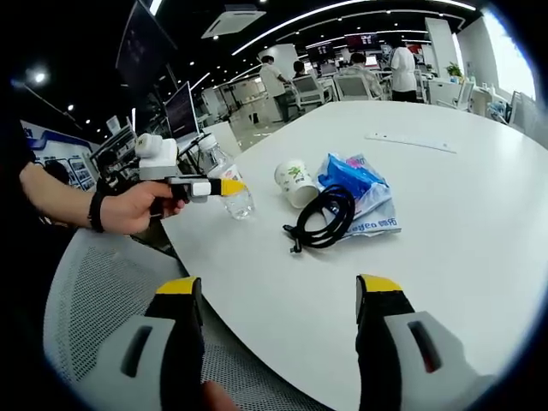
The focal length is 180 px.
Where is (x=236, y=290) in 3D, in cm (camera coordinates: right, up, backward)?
(-5.9, -12.9, -23.7)

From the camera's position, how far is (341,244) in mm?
244

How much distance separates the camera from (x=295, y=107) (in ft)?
10.918

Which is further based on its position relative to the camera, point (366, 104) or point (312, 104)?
point (312, 104)

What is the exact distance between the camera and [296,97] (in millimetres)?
2675

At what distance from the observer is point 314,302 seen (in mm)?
190

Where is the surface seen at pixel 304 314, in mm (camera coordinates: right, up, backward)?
(32, -133, -182)

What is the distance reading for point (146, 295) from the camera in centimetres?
17.2

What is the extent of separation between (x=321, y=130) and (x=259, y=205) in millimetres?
431

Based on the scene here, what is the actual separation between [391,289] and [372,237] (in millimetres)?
169

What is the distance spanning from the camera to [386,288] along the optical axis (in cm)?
8.1

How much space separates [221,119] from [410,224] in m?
5.538

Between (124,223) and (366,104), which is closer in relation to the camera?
(124,223)

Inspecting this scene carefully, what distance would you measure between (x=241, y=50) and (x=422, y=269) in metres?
6.136

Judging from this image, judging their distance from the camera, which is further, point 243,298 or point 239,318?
point 243,298

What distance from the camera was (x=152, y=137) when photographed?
0.212m

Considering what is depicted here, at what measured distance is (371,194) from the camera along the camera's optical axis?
0.804 feet

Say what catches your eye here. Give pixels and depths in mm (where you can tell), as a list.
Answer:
- bottle [239, 201]: 318 mm
- blue packet [354, 184]: 276 mm
- paper cup [296, 181]: 310 mm
- coiled black cable [321, 217]
- grey mesh chair [94, 318]
- white strip [416, 143]: 372 mm
